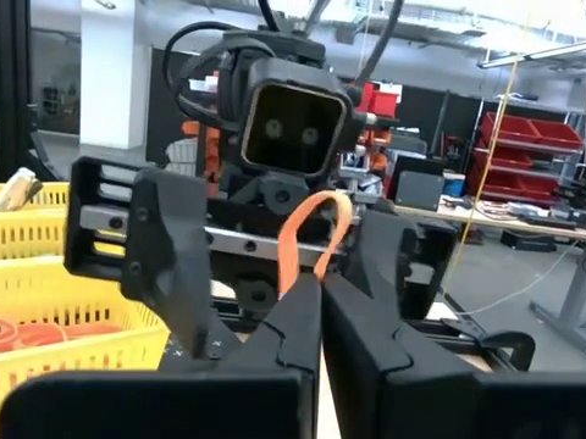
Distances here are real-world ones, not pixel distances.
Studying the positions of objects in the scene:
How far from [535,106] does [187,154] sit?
4.13 metres

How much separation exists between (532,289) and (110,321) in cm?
369.8

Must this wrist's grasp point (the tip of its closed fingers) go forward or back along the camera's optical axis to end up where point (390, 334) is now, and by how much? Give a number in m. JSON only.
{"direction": "back", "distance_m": 0.040}

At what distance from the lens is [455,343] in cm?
63.8

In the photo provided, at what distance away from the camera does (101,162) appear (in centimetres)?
16.4

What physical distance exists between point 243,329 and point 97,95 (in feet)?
16.00

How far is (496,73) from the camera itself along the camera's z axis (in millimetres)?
4743

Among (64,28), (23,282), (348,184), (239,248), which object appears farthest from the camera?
(64,28)

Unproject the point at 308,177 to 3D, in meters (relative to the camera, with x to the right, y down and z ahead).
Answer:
(0.007, -0.021, 0.198)

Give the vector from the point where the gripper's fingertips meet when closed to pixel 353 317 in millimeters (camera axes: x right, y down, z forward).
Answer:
(5, 0, -33)

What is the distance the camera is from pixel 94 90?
14.968ft

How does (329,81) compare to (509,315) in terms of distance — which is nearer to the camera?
(329,81)

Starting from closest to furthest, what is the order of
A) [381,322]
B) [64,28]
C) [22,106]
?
[381,322] → [22,106] → [64,28]

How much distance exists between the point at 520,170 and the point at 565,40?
1.56 metres

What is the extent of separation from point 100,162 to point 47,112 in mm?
5604

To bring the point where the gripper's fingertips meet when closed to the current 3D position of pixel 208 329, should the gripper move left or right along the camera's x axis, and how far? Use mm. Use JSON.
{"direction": "left", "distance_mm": 31}

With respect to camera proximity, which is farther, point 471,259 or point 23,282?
point 471,259

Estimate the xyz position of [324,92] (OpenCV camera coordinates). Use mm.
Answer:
(14, -58, 179)

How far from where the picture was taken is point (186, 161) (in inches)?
102.19

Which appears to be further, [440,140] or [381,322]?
[440,140]

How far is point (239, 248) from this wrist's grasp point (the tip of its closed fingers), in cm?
7.6

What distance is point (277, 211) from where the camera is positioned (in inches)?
7.35

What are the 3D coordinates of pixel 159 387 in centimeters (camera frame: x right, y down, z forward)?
(-1.2, 1.5, 3.4)

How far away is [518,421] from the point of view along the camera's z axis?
1.41 inches

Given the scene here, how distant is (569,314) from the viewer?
2.65m

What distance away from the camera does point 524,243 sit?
434.4cm

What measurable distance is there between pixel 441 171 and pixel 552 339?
1391 mm
